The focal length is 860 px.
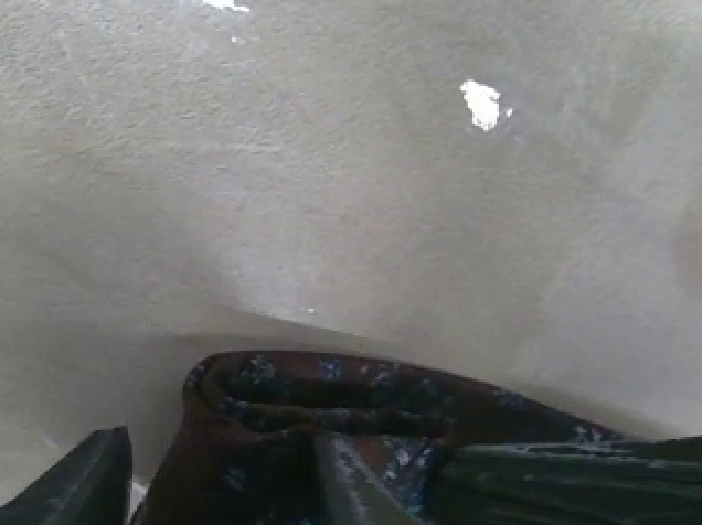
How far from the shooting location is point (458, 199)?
0.177m

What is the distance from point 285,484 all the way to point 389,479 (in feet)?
0.073

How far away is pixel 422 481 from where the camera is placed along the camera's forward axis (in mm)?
160

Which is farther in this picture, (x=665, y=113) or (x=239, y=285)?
(x=665, y=113)

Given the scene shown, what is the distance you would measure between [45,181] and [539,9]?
9.9cm

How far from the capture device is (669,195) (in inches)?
7.76

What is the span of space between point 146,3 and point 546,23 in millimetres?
78

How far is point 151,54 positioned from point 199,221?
31mm

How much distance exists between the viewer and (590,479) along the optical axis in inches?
5.48

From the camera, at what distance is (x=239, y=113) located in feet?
0.507

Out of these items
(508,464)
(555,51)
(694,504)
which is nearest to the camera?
(694,504)

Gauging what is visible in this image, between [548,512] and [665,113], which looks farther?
[665,113]

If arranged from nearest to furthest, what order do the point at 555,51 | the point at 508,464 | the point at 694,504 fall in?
1. the point at 694,504
2. the point at 508,464
3. the point at 555,51

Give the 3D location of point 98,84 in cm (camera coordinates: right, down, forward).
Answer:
(-4.3, -3.0, 14.4)

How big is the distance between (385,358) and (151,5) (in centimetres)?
8.1

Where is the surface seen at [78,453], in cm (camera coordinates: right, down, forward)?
(-4.2, 3.0, 12.9)

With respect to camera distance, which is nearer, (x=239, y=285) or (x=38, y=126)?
(x=38, y=126)

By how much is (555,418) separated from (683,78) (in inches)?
3.00

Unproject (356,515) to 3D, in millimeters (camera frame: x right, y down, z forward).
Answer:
(1, 31, 104)

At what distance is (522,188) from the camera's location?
18.2 cm

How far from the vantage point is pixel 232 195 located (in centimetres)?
15.8

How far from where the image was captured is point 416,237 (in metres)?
0.175

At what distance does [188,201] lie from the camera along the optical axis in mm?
155
